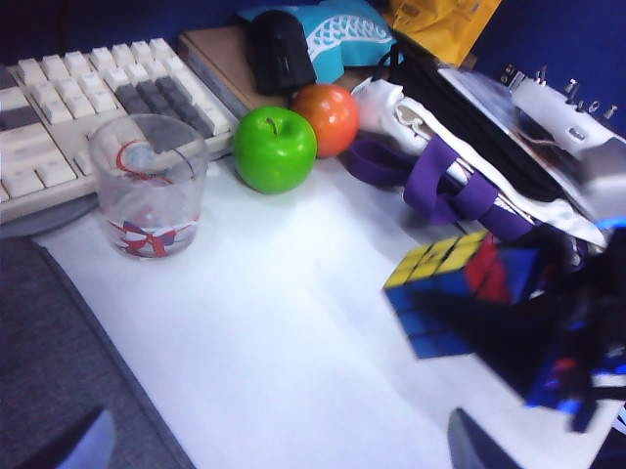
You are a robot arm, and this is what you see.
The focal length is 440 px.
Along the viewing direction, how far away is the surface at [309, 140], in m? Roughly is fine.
Somewhere near 0.41 metres.
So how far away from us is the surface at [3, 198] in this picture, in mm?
Around 315 millimetres.
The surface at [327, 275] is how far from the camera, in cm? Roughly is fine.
Close to 40 centimetres.
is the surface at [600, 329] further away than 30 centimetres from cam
no
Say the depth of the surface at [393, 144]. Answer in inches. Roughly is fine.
It's about 18 inches away.
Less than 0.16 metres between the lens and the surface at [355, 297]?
no
